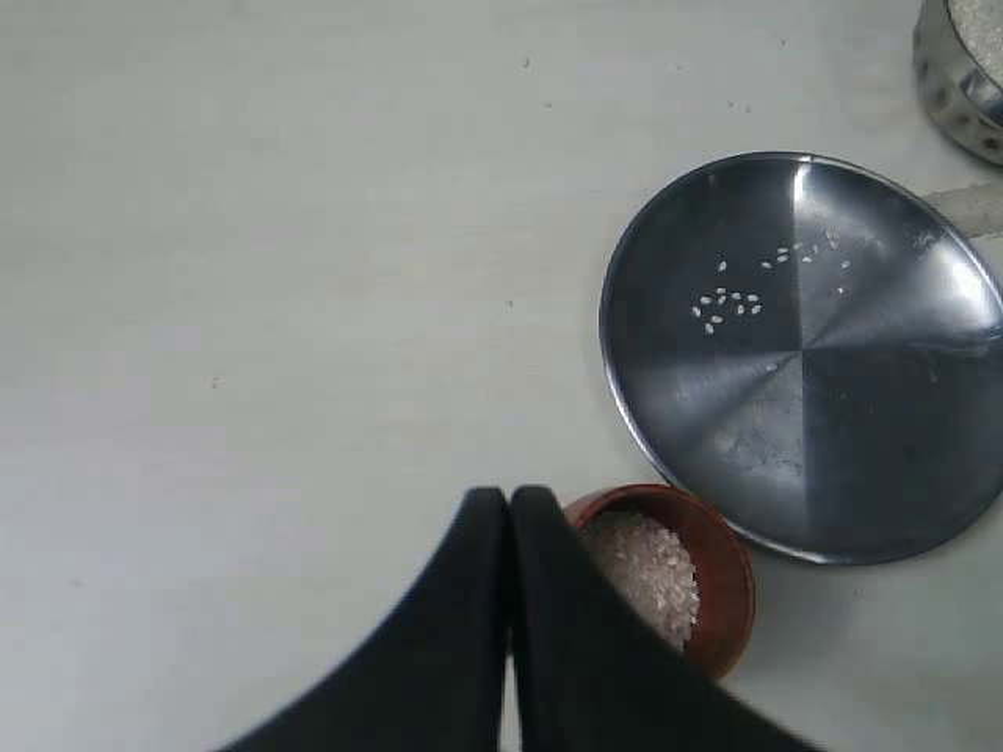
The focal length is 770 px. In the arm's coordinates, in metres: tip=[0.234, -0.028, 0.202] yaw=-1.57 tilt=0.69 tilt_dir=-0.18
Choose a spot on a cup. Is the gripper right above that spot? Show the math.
Cup: at (727, 574)
Going straight down, the gripper lands at: (427, 577)
Error right in the image ≈ 0.104 m
Error up in the image ≈ 0.000 m
Image right, in the arm's axes = (cos(yaw), sin(yaw)) = (cos(-1.57), sin(-1.57)) = (0.001, -1.000)
Image up, in the arm's axes = (-sin(yaw), cos(yaw)) = (1.000, 0.001)
Move = error right × image right + error up × image up = 0.104 × (0.001, -1.000) + 0.000 × (1.000, 0.001) = (0.000, -0.104) m
New position = tip + move = (0.234, -0.028) + (0.000, -0.104) = (0.234, -0.132) m
Distance to move = √(0.000² + (-0.104)²) = 0.104 m
Lined up (within 0.02 m)? 0.104 ≥ 0.02, so no
